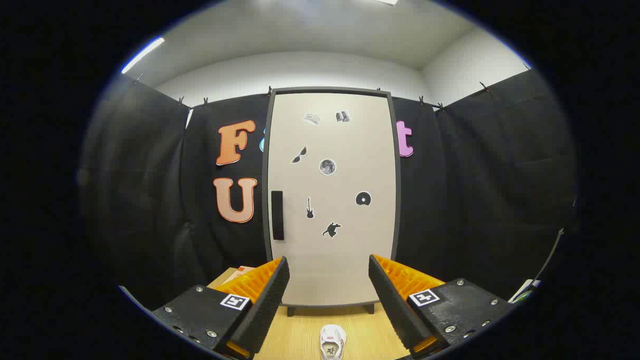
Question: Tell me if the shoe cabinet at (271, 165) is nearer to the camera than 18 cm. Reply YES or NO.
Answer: NO.

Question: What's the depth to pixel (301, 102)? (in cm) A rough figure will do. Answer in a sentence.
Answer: The camera is 44 cm from pixel (301, 102).

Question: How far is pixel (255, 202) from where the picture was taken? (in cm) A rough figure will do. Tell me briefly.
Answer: Depth: 92 cm.

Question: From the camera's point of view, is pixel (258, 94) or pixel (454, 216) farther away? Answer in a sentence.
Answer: It's pixel (258, 94).

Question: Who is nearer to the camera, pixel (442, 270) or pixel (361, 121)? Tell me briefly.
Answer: Pixel (361, 121), I think.

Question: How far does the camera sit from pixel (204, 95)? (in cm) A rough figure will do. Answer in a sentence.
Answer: It's about 102 cm away.

